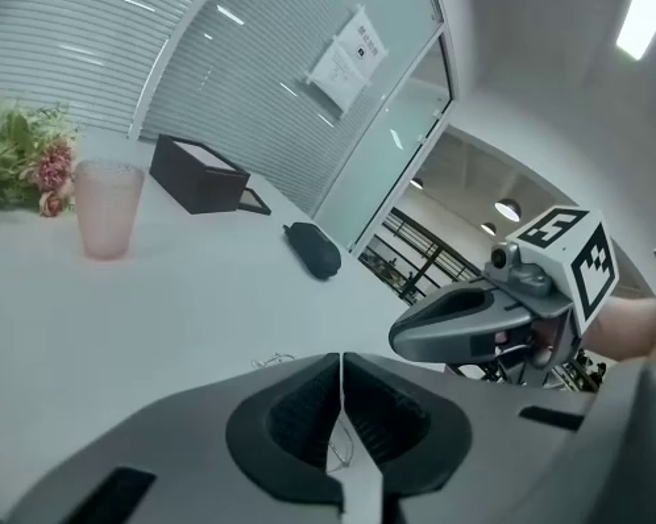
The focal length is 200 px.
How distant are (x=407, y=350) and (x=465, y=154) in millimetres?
4509

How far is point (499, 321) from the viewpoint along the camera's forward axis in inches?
4.09

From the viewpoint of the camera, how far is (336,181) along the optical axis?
126.8 centimetres

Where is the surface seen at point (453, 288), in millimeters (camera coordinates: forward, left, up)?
(168, -120, -26)

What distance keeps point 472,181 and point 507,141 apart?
7.205 ft

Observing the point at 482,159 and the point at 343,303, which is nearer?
the point at 343,303

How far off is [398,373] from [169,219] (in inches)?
14.97

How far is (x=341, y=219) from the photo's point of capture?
1.774 metres

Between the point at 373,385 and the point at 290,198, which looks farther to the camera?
the point at 290,198

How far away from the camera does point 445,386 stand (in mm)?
59

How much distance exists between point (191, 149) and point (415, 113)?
6.190 feet

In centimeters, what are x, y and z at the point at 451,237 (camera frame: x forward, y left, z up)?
(424.0, -293.6, 58.1)

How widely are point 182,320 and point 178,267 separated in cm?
8.2

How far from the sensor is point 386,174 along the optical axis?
1801mm

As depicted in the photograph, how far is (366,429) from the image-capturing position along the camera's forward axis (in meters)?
0.080

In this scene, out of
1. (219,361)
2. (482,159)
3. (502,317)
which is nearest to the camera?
(502,317)

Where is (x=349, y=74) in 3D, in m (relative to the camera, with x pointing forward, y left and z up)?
(0.766, -0.097, 0.941)

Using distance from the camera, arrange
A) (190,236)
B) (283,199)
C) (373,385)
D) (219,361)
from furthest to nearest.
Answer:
(283,199), (190,236), (219,361), (373,385)

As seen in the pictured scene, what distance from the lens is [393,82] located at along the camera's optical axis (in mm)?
961

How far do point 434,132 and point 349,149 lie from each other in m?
1.270

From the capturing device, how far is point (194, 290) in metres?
0.216

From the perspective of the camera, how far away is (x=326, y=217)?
154.4 centimetres

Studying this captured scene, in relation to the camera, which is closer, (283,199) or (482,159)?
(283,199)
